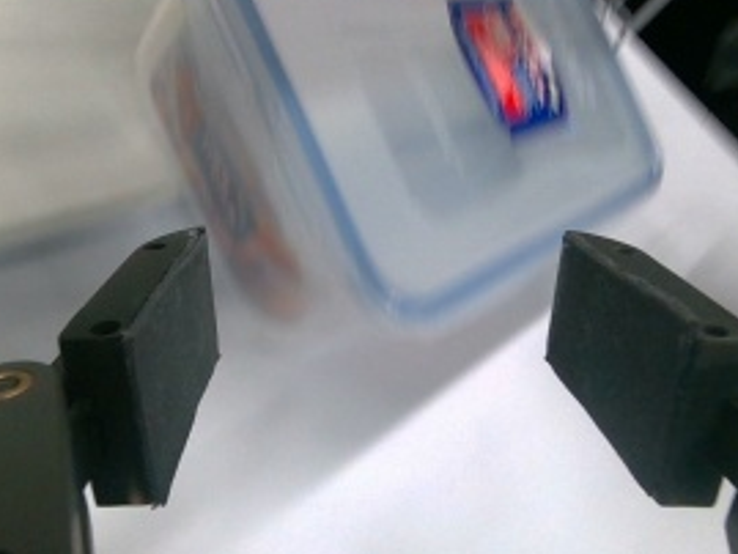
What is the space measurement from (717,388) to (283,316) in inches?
5.50

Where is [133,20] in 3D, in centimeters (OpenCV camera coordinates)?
(-9.1, -9.8, 22.5)

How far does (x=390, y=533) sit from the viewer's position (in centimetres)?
17.6

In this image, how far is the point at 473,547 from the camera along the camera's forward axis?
187 mm

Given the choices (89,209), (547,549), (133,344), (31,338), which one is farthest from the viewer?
(547,549)

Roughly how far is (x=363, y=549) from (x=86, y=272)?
4.53 inches

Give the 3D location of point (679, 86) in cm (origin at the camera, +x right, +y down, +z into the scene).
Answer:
(26.4, -16.3, 51.9)

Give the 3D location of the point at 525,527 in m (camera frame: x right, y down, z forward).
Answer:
(0.052, 0.085, 0.200)

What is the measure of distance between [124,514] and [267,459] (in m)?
0.041

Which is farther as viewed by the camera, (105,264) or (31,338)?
(105,264)

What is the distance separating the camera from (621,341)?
93 millimetres

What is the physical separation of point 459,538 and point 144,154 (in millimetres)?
160

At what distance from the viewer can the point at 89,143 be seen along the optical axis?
0.610 feet

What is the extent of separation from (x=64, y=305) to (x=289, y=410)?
0.072 m

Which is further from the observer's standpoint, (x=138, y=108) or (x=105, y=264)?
(x=138, y=108)

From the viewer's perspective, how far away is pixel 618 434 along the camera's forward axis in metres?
0.093

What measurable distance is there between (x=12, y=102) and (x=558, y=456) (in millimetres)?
223

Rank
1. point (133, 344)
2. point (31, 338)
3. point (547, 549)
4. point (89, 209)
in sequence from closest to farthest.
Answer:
point (133, 344) < point (31, 338) < point (89, 209) < point (547, 549)

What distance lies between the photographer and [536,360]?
0.248m

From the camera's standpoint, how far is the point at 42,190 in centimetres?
16.9

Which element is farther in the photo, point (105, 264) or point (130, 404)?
point (105, 264)

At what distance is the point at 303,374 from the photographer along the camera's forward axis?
19.2cm

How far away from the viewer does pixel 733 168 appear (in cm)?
47.4
